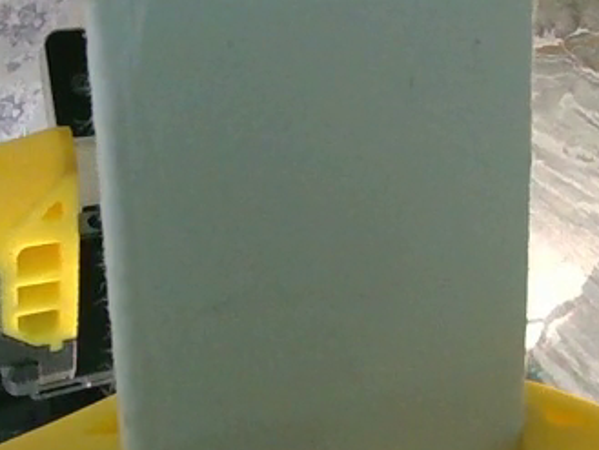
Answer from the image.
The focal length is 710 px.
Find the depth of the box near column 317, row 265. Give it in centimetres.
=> 6.3 centimetres
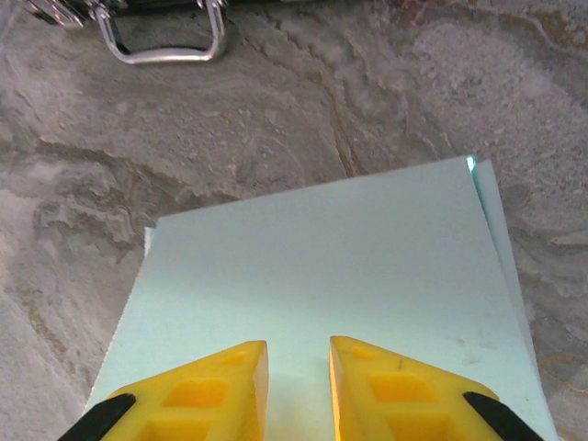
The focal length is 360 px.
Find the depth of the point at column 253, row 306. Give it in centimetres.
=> 13.5 centimetres
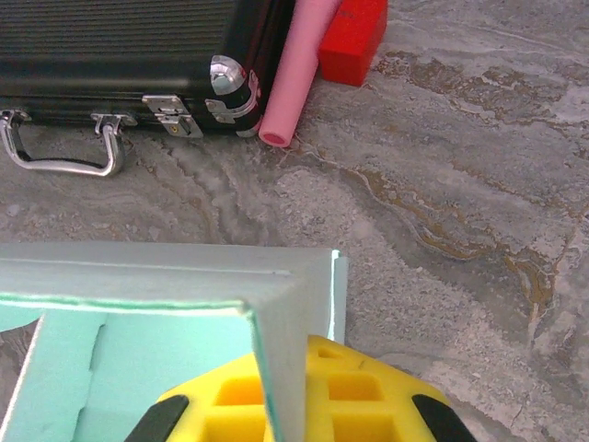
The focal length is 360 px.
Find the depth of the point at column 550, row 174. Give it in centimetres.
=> 20.8 centimetres
